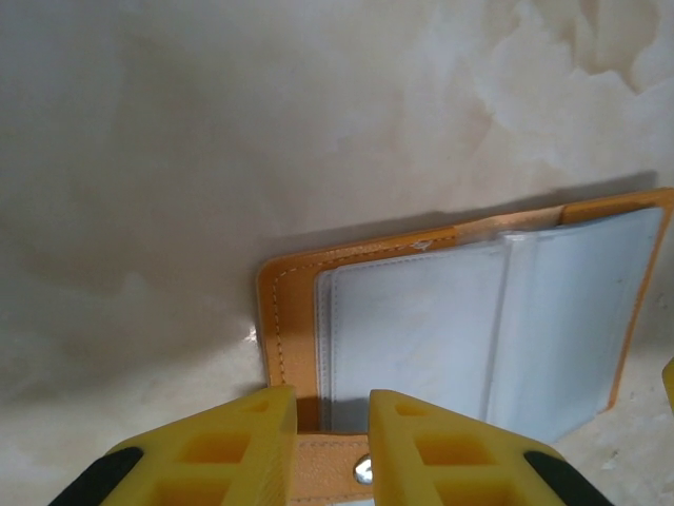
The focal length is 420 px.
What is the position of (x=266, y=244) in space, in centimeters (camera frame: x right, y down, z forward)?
(-1.5, -0.3, 10.1)

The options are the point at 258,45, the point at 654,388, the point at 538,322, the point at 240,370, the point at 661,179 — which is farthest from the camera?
the point at 654,388

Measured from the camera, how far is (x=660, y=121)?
149 millimetres

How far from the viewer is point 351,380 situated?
11.5 cm

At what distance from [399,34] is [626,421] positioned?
9.05 inches

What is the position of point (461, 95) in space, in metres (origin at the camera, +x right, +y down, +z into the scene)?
(0.035, -0.043, 0.111)

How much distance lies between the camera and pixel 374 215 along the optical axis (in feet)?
0.36

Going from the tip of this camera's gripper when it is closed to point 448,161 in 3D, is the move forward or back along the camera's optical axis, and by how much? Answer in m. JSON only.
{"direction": "forward", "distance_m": 0.022}

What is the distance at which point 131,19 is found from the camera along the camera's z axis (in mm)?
76

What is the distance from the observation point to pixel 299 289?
0.10m

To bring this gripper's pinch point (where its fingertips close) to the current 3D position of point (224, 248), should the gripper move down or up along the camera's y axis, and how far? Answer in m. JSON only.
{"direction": "up", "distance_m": 0.036}

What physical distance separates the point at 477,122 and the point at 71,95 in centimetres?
9.8

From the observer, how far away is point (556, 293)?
135 millimetres

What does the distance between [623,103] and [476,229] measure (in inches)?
2.83

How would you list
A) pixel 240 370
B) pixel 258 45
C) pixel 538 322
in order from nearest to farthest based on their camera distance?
pixel 258 45, pixel 240 370, pixel 538 322

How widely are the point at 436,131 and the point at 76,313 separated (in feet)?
0.32

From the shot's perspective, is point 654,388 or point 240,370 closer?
point 240,370

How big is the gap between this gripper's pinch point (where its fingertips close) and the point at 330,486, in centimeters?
3.7

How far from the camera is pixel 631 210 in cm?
14.5

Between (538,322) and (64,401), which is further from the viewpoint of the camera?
(538,322)

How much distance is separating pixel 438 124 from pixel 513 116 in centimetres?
2.7

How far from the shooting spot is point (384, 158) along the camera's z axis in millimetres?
107

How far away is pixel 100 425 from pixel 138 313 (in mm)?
30

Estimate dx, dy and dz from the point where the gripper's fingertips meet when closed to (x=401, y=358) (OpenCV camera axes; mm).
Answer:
(20, -5, 26)

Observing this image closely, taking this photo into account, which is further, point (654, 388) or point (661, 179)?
point (654, 388)

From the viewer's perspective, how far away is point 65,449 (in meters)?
0.10

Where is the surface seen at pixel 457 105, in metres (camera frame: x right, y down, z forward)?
(0.034, -0.041, 0.111)
